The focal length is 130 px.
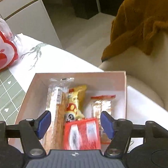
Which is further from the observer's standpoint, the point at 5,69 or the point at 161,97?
the point at 161,97

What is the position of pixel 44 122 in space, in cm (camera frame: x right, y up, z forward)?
(-3.2, -3.2, 10.1)

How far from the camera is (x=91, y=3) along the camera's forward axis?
1.94 metres

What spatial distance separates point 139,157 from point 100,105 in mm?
209

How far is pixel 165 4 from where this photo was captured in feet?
1.15

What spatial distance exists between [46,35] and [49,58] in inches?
44.69

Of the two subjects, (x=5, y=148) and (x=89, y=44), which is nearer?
(x=5, y=148)

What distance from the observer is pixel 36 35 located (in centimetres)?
130.0

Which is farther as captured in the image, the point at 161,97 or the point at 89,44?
the point at 89,44

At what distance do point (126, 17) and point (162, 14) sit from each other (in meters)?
0.16

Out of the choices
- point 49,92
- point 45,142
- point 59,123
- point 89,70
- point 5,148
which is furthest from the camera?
point 89,70

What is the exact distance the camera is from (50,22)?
1.34 meters

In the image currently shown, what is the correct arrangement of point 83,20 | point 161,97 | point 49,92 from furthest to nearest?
point 83,20 > point 161,97 > point 49,92

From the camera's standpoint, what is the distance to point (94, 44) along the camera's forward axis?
1605 millimetres

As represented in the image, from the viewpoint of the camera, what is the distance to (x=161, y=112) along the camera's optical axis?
0.772 feet

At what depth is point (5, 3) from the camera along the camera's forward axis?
0.90 m

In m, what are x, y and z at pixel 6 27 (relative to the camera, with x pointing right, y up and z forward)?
(-0.269, 0.197, 0.367)

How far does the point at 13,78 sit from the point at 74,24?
6.141ft

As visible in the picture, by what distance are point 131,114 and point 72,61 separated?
0.21 m

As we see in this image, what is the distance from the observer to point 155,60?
0.51 m

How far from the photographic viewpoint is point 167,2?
34.5 cm

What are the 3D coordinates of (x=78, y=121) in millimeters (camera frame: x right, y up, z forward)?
(-10, -67, 229)

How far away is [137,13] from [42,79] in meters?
0.45
